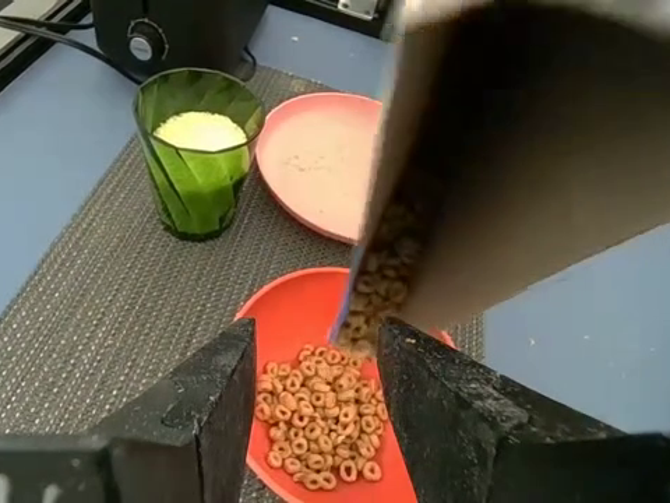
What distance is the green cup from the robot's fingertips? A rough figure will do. 22 cm.
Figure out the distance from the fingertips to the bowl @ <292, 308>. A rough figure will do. 20 cm.
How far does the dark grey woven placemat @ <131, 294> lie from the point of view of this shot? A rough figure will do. 34 cm.
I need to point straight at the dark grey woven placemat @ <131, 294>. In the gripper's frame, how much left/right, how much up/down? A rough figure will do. Left by 13 cm; down by 9 cm.
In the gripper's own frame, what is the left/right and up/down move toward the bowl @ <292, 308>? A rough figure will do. Left by 1 cm; down by 8 cm.
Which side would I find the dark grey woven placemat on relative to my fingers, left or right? Left.
